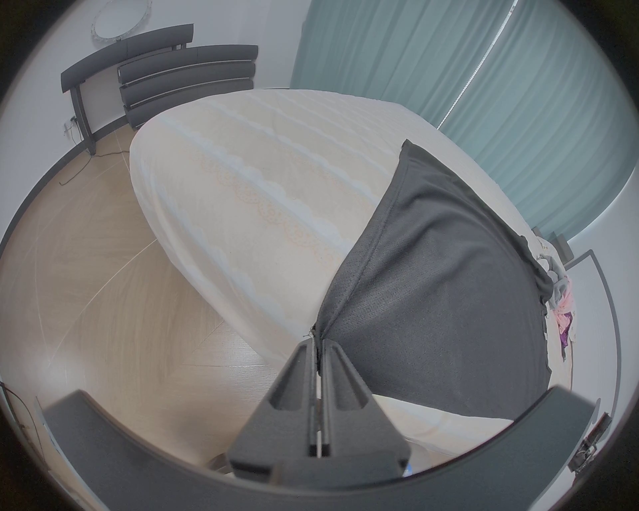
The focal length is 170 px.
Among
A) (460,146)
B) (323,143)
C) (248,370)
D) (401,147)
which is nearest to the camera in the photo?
(323,143)

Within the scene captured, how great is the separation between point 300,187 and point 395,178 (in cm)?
13.8

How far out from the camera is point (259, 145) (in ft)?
0.563

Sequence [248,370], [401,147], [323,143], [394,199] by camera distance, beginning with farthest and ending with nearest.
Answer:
[248,370], [401,147], [323,143], [394,199]

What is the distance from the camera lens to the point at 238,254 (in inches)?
4.89

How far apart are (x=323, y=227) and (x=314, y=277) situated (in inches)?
1.70

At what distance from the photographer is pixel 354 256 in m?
0.131

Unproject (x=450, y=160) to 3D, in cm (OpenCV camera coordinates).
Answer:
(42.9, -31.1, 43.3)

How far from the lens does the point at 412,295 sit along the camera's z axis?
0.130 meters

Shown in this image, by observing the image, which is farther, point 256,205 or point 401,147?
point 401,147

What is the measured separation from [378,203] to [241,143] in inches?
6.67

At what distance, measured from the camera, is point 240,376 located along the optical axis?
39.1 cm

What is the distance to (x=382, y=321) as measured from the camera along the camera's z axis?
0.117m

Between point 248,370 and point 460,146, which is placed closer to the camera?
point 248,370

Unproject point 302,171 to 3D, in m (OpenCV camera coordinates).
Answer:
(-0.017, -0.087, 0.167)

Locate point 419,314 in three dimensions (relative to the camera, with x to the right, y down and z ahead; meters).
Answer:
(0.083, 0.049, 0.126)

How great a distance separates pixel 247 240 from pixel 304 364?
0.314 ft

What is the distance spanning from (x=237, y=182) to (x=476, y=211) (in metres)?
0.375

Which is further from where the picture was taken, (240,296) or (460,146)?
(460,146)

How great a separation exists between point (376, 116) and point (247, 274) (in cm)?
55.7

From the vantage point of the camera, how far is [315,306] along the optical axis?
4.61 inches

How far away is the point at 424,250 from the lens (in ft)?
0.515

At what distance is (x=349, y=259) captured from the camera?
13.0 centimetres
